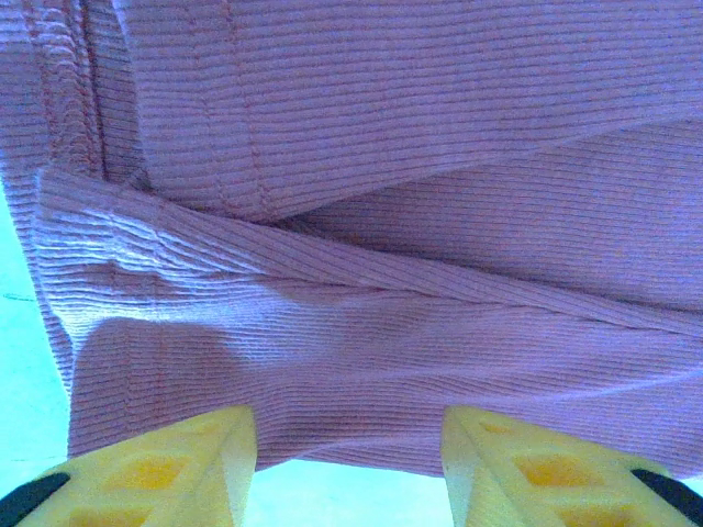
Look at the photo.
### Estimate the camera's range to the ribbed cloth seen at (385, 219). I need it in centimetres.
Roughly 9.6cm from the viewpoint.

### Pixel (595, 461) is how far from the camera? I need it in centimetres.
6.6cm, roughly.

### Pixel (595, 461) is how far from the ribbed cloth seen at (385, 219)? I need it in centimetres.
Estimated: 5.8cm.

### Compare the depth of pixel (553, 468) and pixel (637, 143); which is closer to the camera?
The nearer one is pixel (553, 468).

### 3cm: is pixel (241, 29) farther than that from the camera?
yes

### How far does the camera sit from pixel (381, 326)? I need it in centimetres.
10.2cm, roughly.

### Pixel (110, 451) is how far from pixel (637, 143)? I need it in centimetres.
About 11.9cm apart.

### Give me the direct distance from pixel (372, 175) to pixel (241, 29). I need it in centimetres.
3.5cm

